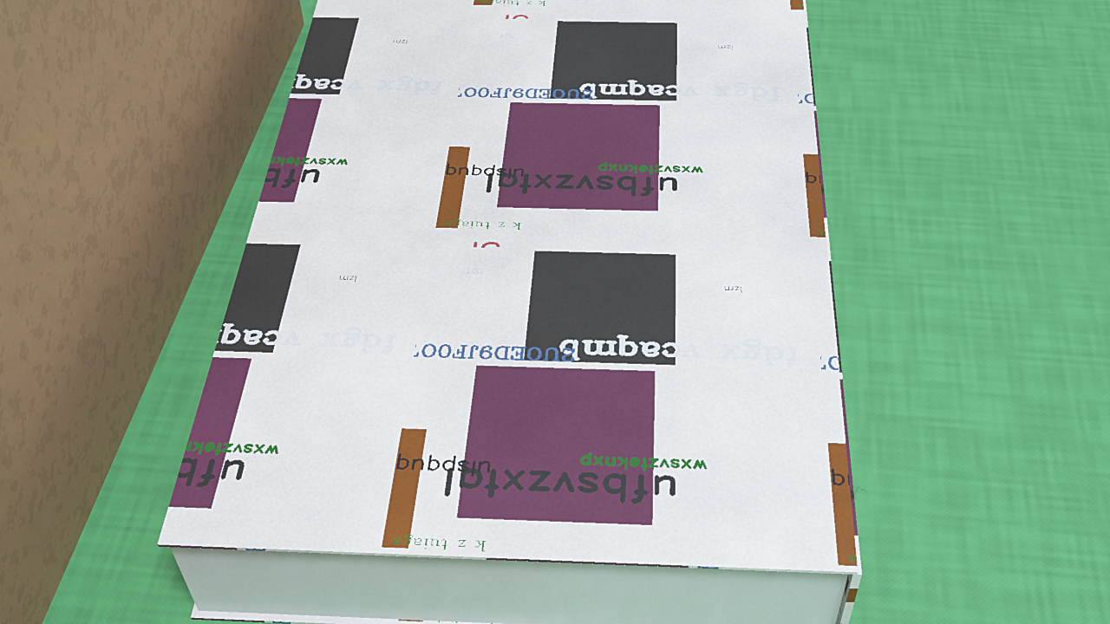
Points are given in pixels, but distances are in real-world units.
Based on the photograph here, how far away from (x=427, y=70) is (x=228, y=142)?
0.071m

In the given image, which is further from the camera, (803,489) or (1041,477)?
(1041,477)

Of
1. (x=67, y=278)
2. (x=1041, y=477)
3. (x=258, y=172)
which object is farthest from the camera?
(x=258, y=172)

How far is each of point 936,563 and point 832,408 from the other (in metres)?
0.051

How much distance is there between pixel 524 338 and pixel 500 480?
46 millimetres

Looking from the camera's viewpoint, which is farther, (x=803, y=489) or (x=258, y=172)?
(x=258, y=172)

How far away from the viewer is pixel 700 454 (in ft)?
1.105

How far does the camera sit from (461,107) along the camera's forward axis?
0.427 metres

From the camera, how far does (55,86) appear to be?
33.3 centimetres

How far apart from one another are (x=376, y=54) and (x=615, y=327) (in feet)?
0.460

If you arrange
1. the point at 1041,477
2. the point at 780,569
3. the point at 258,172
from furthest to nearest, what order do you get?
1. the point at 258,172
2. the point at 1041,477
3. the point at 780,569

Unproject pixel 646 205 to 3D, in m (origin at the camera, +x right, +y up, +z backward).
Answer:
(0.026, 0.031, -0.395)

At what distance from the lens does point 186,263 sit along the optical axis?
424 millimetres

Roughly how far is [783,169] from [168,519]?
0.199 metres

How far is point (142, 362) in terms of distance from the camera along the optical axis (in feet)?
1.307

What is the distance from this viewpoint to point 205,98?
427 mm

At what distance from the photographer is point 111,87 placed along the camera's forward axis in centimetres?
36.2

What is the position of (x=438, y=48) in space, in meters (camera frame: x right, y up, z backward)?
(-0.038, 0.086, -0.447)

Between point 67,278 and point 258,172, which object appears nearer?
point 67,278

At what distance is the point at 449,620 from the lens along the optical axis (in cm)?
34.7

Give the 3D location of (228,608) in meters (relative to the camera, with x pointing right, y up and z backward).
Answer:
(-0.083, -0.076, -0.349)

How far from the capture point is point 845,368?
39.9cm

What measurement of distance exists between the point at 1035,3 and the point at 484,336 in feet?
0.907
